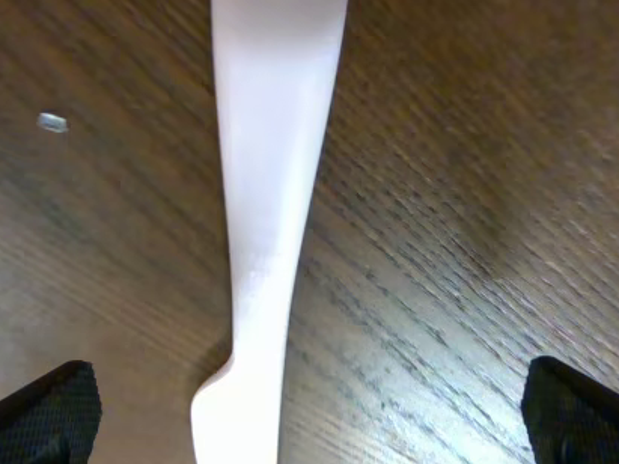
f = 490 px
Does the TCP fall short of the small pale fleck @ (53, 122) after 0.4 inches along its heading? Yes.
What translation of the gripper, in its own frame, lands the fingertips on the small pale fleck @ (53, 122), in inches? 2.0 inches left, 1.8 inches up and 0.8 inches forward.
